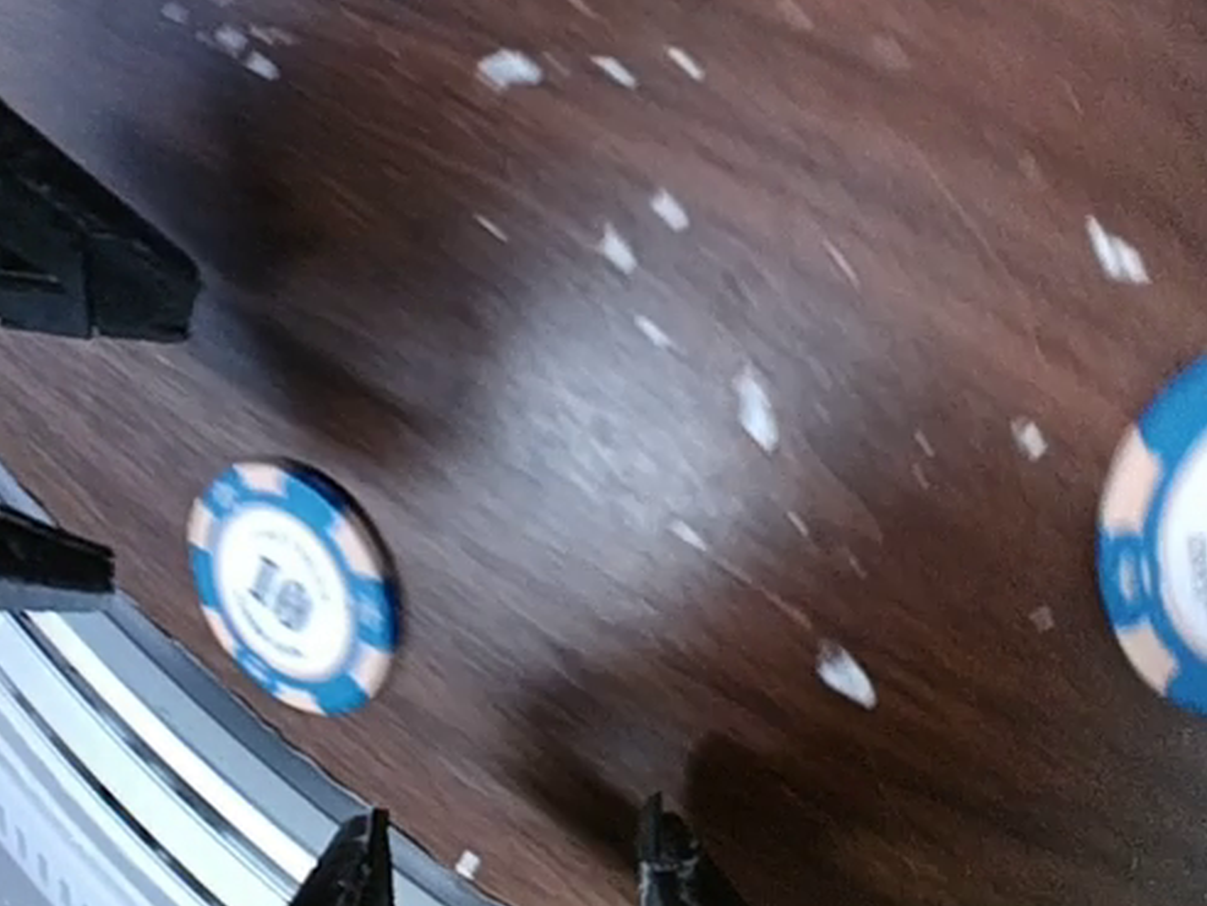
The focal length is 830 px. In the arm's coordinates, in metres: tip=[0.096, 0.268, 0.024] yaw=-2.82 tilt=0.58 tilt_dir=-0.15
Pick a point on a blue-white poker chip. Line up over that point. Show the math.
Blue-white poker chip: at (299, 596)
Going straight down, the gripper lands at: (568, 792)
Error right in the image ≈ -0.043 m
Error up in the image ≈ 0.024 m
Image right, in the arm's axes = (cos(yaw), sin(yaw)) = (cos(-2.82), sin(-2.82)) = (-0.949, -0.316)
Image up, in the arm's axes = (-sin(yaw), cos(yaw)) = (0.316, -0.949)
Move = error right × image right + error up × image up = -0.043 × (-0.949, -0.316) + 0.024 × (0.316, -0.949) = (0.048, -0.009) m
Goal = tip + move = (0.096, 0.268) + (0.048, -0.009) = (0.144, 0.259) m
Distance to move = √(0.048² + (-0.009)²) = 0.049 m
Lined up to begin with (within 0.02 m)? 0.049 ≥ 0.02, so no
